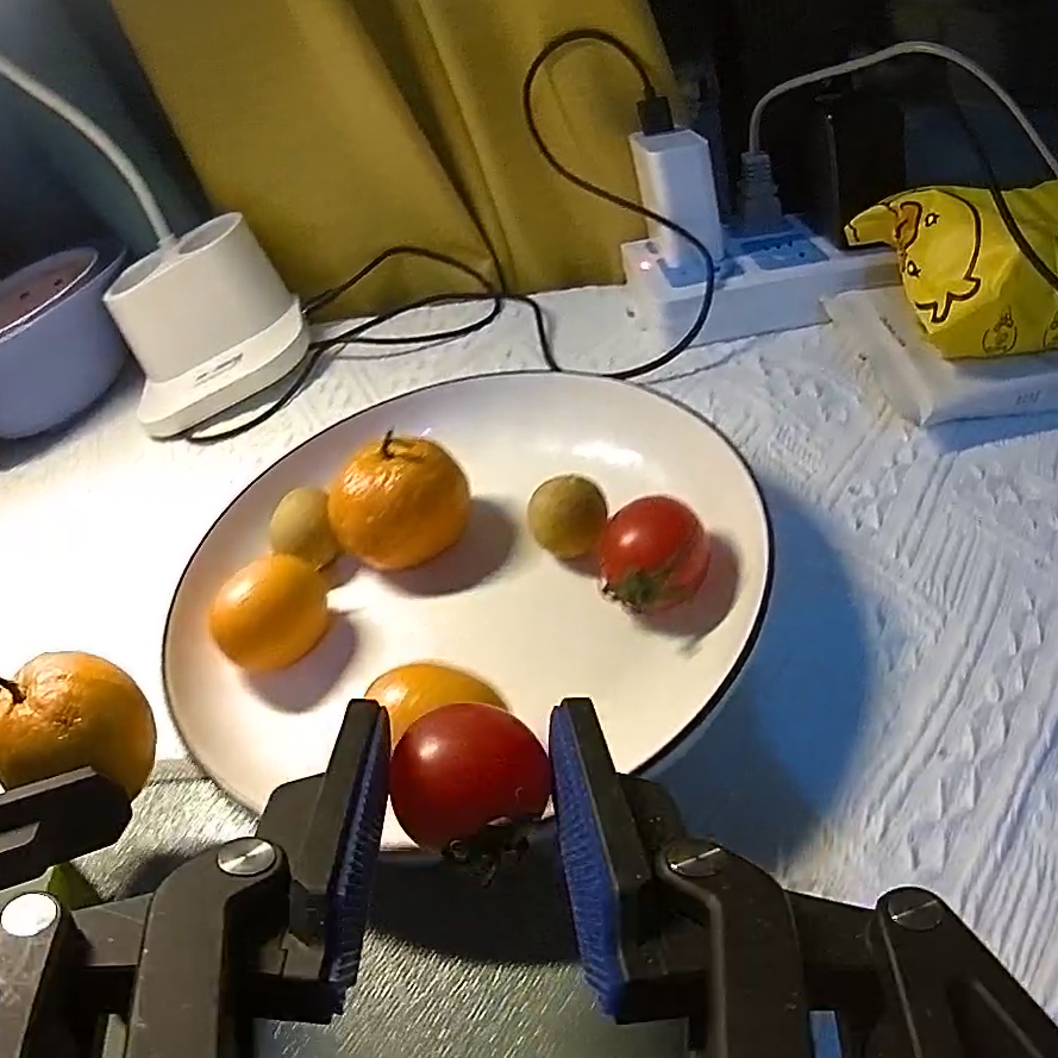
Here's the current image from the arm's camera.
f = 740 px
Edge to edge, the tomato seen at [652, 551] spans 2.9 centimeters.
Between the glaring desk lamp seen at [210, 320] and the tomato seen at [652, 551], the nearer to the camera turns out to be the tomato.
In this image, the depth of the white plate seen at [500, 611] is roughly 21.4 centimeters.
